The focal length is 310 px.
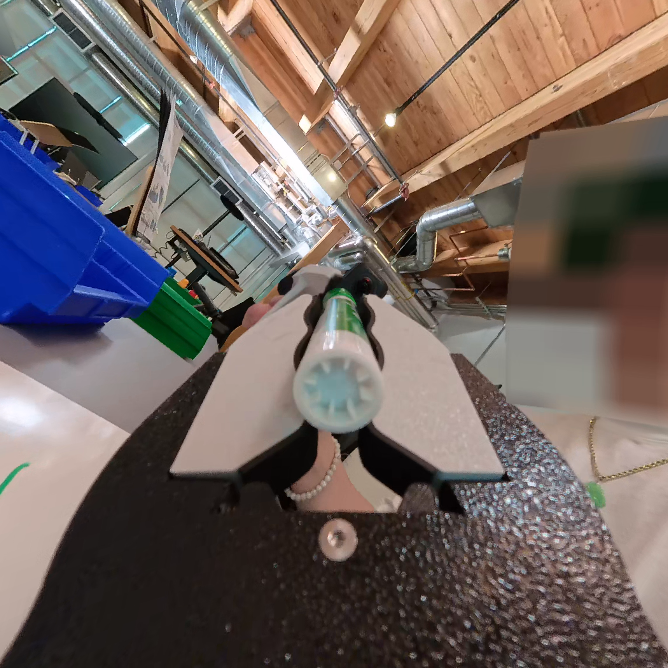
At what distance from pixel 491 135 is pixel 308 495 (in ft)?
9.385

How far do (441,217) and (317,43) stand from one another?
7.378 ft

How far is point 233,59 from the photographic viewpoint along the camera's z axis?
302.6cm

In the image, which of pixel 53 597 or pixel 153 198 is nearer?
pixel 53 597

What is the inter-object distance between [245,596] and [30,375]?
0.835 ft

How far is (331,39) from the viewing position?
9.754ft

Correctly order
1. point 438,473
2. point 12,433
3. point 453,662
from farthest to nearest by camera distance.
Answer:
point 12,433, point 438,473, point 453,662

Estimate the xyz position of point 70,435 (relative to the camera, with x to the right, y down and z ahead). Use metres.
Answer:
(-0.157, 0.060, 0.193)

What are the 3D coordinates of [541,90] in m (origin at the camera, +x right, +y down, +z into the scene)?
(1.499, -1.762, 2.175)

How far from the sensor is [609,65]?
5.198 ft

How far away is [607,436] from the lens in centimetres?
32.4

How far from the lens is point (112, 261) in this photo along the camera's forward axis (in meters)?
0.420

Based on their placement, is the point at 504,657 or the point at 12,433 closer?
the point at 504,657

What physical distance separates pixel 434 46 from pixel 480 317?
9.234 ft

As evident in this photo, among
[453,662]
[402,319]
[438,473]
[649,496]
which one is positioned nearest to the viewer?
[453,662]

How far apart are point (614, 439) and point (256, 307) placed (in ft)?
1.253

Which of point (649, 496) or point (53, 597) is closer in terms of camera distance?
point (53, 597)

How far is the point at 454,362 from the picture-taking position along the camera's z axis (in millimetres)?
89

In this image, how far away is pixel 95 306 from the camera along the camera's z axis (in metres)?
0.299

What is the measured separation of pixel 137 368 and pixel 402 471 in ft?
1.247

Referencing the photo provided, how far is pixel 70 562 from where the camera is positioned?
0.170 ft

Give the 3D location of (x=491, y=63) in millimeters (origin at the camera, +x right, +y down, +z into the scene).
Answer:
(1178, -2021, 2250)

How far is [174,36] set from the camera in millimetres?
3891
